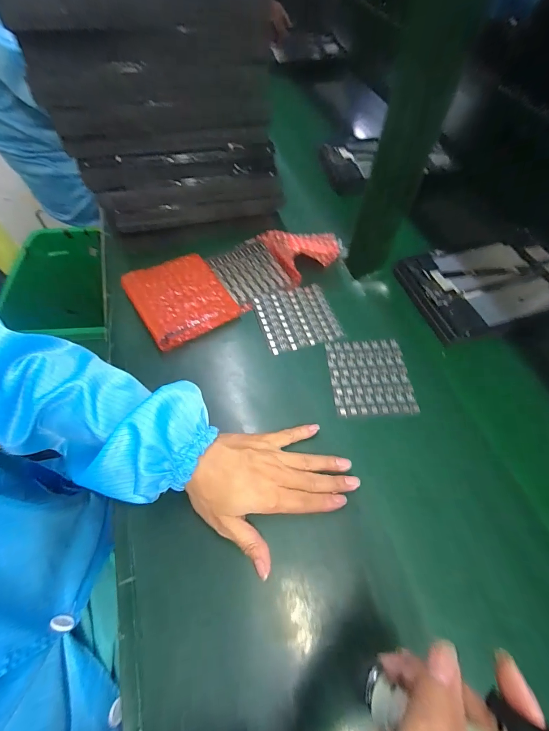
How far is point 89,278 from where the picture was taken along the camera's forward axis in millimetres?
779

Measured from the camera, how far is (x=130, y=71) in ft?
1.06

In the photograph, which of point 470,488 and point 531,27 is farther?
point 531,27

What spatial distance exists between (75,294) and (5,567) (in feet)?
2.28

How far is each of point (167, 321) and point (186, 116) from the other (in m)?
0.24

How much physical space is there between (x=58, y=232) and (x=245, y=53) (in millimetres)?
581

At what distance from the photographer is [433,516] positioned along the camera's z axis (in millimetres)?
306

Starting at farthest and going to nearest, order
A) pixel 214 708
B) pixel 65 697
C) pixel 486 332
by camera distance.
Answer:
pixel 486 332 > pixel 65 697 > pixel 214 708

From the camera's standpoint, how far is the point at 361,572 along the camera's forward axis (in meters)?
0.28

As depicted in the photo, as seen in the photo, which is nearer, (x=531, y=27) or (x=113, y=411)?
(x=113, y=411)

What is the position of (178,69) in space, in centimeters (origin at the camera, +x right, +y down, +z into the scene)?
(-10.1, -31.2, 33.3)

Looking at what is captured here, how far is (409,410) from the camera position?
360 mm

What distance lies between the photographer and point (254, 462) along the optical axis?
28.9 centimetres

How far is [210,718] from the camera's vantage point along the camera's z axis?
9.51 inches

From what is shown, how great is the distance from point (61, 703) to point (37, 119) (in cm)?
103.3

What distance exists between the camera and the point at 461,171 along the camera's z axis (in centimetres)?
75.4

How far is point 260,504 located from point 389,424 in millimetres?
167

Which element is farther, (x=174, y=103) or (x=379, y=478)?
(x=174, y=103)

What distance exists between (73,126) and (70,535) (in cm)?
43.5

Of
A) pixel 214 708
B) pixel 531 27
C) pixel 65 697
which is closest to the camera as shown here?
pixel 214 708

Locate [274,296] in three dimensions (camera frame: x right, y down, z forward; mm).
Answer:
(0, -97, 443)

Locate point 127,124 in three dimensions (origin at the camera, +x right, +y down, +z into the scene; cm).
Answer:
(-16.4, -27.0, 35.4)

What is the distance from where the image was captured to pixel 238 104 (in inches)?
14.66
